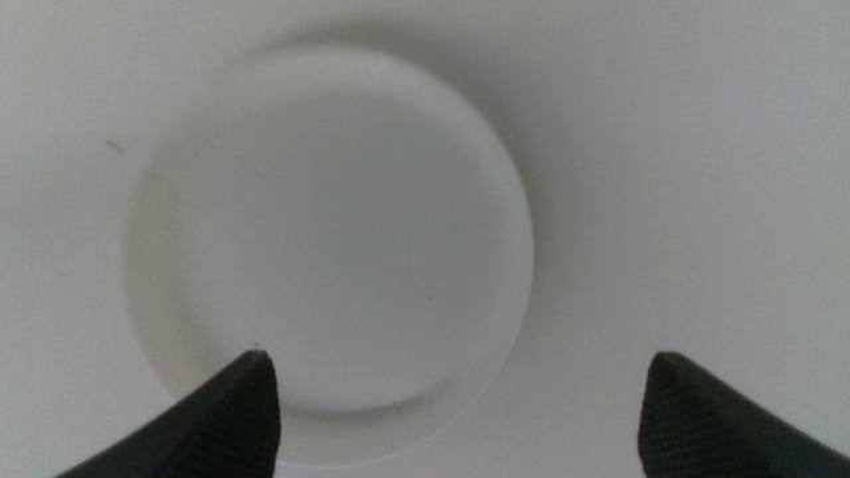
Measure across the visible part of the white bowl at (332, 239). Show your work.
True span ~ 18.7 cm
Edges: (159, 147), (504, 360)
Apparent span = sqrt((504 - 159)**2 + (360 - 147)**2) = 405 px
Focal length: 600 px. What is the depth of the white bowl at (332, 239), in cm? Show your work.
Distance = focal length * true span / apparent span = 600 * 18.7 / 405 = 27.7 cm
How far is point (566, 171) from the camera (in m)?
0.27
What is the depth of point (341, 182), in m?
0.28
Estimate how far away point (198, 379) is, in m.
0.28
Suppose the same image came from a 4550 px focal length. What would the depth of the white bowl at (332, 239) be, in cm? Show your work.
Distance = focal length * true span / apparent span = 4550 * 18.7 / 405 = 210.1 cm
